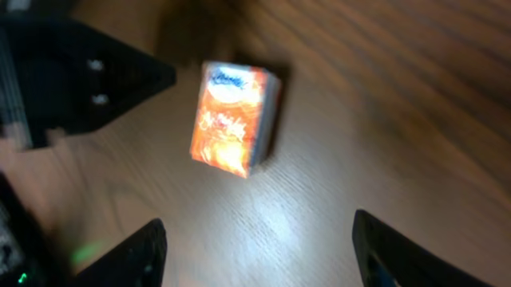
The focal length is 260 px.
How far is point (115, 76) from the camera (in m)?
0.169
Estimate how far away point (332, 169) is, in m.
0.179
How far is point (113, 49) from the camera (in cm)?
16.0
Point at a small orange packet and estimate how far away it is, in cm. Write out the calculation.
Position in the image: (240, 88)
Endpoints: (226, 170), (243, 66)
Apparent size = sqrt((243 - 226)^2 + (170 - 66)^2) = 105 px
Actual size ≈ 7.0 cm
Depth = focal length * actual size / apparent size = 260 * 7.0 / 105 = 17.3 cm
